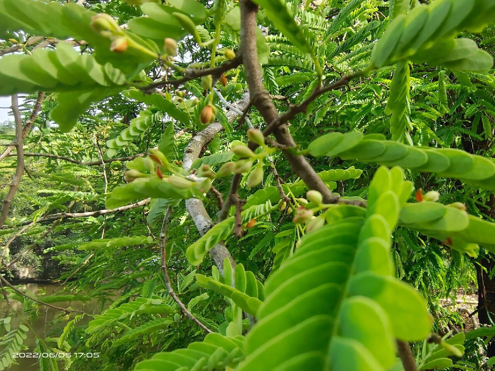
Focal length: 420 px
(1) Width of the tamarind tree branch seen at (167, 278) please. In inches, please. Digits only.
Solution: 0.2
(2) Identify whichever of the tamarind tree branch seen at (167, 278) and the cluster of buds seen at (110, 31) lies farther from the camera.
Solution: tamarind tree branch
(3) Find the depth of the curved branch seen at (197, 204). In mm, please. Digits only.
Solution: 448
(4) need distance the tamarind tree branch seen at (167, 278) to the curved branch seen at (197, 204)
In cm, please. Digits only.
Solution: 8.4
